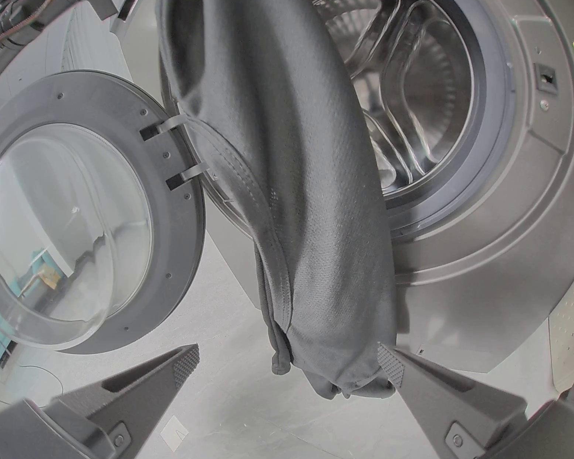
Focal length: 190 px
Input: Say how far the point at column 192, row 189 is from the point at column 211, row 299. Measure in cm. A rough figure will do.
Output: 52 centimeters
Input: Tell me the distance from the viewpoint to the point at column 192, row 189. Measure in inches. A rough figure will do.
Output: 10 inches
